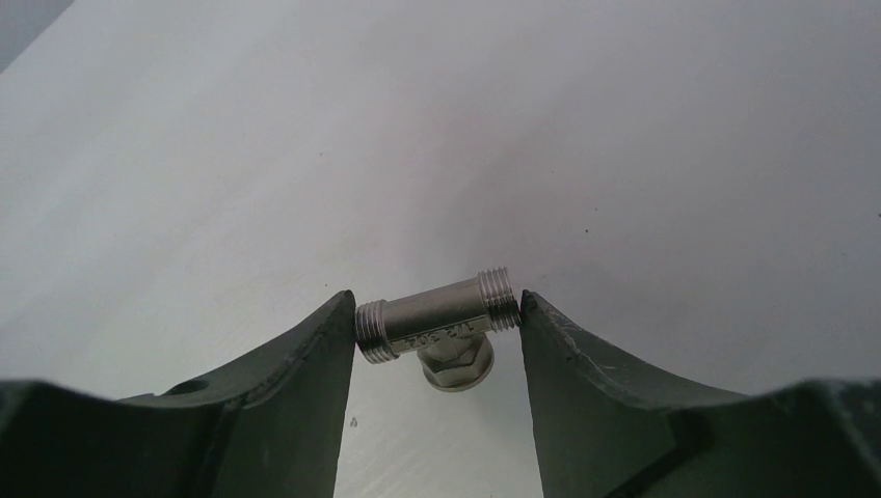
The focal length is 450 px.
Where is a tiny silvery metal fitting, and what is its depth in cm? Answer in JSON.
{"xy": [435, 322], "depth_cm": 13.5}
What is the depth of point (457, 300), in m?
0.135
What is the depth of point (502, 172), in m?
0.192
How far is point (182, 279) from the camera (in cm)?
22.8
